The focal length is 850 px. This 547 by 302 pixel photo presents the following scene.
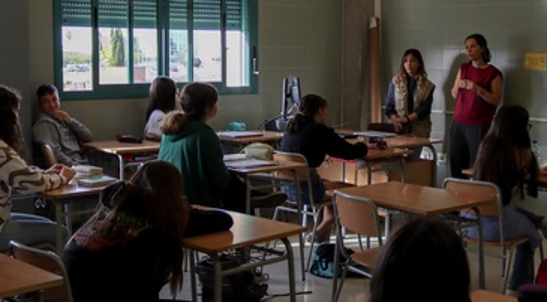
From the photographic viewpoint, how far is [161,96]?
6978 mm

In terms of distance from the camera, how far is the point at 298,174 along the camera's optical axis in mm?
5789

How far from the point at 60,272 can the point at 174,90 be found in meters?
4.14

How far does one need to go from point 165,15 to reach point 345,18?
6.90 ft

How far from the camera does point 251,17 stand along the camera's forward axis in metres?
8.01

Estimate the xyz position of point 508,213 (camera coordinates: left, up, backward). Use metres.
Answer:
(-1.32, -0.35, -4.69)

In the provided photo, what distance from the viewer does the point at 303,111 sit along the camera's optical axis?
19.7ft

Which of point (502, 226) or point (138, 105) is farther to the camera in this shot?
point (138, 105)

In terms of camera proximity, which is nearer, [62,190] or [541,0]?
[62,190]

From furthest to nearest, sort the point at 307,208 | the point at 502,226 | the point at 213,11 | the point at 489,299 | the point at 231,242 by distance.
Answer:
the point at 213,11, the point at 307,208, the point at 502,226, the point at 231,242, the point at 489,299

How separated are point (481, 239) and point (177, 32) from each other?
4.00 m

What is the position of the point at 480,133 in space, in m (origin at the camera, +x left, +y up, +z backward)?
(-1.83, 0.15, -7.41)

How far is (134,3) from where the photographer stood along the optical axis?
7.23 metres

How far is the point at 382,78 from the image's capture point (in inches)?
346

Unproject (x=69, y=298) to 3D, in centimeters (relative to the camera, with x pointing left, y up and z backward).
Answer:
(70, -51, -297)

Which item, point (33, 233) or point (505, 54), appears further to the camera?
point (505, 54)

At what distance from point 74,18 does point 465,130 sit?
3.48 meters

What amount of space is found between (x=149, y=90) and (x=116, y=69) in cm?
34

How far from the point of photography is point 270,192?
6.20 meters

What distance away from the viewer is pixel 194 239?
11.2 feet

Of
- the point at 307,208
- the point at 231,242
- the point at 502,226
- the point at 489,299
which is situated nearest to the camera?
the point at 489,299

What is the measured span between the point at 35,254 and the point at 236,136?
13.4 ft

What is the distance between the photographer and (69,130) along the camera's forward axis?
6.68m
